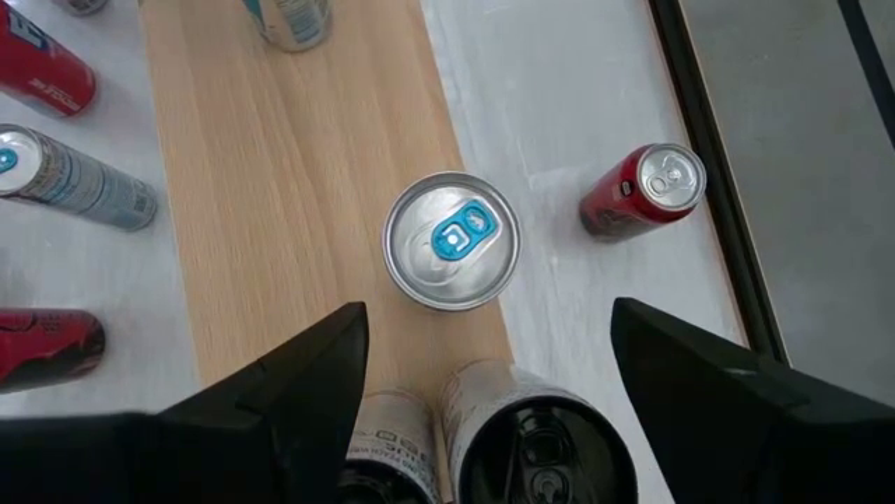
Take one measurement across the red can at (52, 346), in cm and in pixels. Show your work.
Real size ≈ 5.8 cm
Opposite edges: (52, 310), (52, 382)
Apparent size = 382 - 310 = 72 px
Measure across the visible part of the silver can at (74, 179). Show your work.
Real size ≈ 4.6 cm
Opposite edges: (66, 211), (81, 153)
Apparent size = √((81 - 66)² + (211 - 153)²) = 60 px
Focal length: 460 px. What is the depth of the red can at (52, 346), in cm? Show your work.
Depth = focal length × real size / apparent size = 460 × 5.8 / 72 = 37.1 cm
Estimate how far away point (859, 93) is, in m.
1.402
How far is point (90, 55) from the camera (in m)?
0.461
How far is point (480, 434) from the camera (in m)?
0.140
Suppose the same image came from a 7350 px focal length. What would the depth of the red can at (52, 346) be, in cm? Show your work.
Depth = focal length × real size / apparent size = 7350 × 5.8 / 72 = 592.1 cm
